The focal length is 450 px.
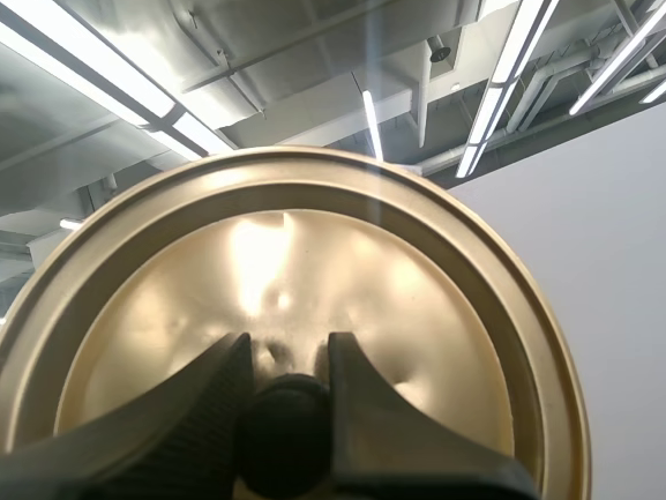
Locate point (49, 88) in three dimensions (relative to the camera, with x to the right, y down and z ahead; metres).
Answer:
(-1.342, -0.765, 2.098)

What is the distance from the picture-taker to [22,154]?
97.83 inches

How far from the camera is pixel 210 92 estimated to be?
2422 millimetres

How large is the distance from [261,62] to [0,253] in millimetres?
2929

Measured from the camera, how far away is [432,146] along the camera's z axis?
13.214 feet

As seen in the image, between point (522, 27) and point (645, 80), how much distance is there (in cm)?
306.2

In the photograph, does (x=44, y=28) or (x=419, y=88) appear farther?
(x=419, y=88)

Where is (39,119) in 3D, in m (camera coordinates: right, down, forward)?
(-1.502, -0.669, 2.278)

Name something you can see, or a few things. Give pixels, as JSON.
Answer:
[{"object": "gold lid", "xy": [423, 312]}]

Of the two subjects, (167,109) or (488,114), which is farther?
(488,114)

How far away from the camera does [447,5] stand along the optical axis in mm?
2226

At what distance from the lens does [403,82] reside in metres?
2.957

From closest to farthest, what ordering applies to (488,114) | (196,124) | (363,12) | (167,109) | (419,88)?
(167,109) → (196,124) → (363,12) → (488,114) → (419,88)

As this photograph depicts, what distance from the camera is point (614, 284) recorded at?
0.779 metres

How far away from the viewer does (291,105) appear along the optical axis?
2978mm

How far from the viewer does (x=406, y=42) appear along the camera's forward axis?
2411 millimetres

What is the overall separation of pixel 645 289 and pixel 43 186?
316.9cm

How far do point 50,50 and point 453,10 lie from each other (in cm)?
193.6
